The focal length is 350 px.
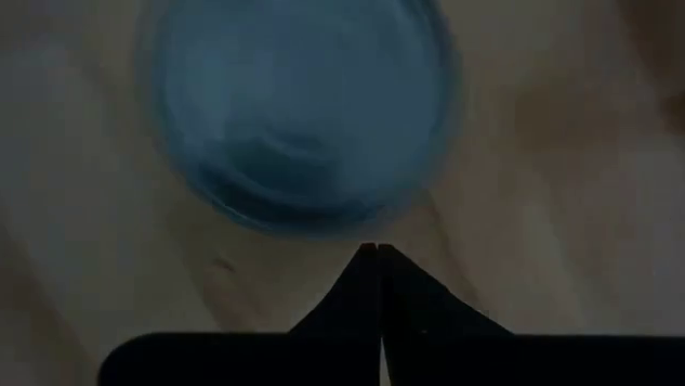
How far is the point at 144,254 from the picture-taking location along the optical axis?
12.1cm

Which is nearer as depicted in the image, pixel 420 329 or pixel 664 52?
pixel 420 329

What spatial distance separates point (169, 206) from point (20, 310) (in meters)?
0.057

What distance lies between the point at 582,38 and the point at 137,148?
18.0cm

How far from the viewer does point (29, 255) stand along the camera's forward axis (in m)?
0.115

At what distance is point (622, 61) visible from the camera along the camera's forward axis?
15.1 centimetres

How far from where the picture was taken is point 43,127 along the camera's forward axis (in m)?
0.113

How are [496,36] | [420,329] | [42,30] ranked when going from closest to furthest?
[420,329] < [42,30] < [496,36]

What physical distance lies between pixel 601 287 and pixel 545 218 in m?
0.044

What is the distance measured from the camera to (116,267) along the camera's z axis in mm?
119

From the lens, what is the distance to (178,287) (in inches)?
4.85

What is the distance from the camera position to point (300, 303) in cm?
13.1

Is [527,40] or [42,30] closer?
[42,30]

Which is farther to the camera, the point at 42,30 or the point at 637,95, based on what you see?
the point at 637,95

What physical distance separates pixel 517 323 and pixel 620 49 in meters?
0.126

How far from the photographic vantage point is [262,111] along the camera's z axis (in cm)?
12.4

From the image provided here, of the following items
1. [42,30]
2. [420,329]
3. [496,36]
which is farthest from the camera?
[496,36]

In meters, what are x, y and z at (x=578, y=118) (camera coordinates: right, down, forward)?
(0.101, -0.032, 0.148)

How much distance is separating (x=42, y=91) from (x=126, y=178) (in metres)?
0.037

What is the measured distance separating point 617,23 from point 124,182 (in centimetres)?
20.6

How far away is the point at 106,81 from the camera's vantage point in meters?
0.116

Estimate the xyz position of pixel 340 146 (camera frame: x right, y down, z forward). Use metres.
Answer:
(-0.001, -0.017, 0.130)

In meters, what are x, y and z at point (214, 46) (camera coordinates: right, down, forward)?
(-0.044, -0.050, 0.120)
